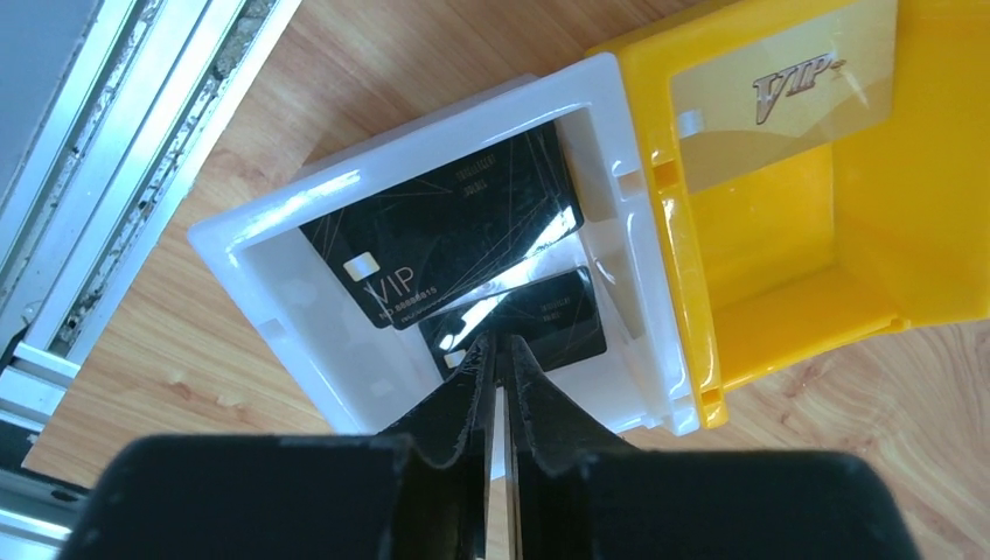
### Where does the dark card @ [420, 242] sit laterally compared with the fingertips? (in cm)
left by 2.9cm

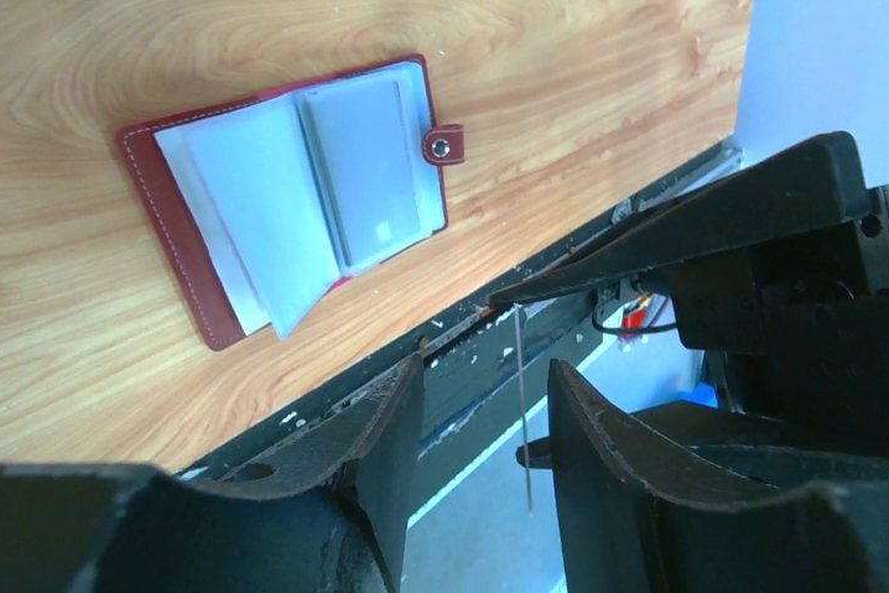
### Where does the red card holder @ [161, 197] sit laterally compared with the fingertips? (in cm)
left by 12.9cm

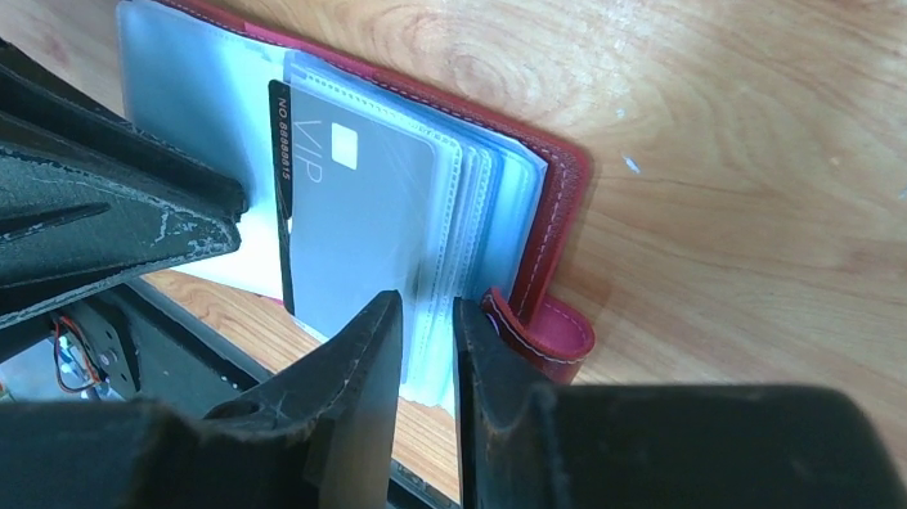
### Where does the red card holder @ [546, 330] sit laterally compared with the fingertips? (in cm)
right by 3.1cm

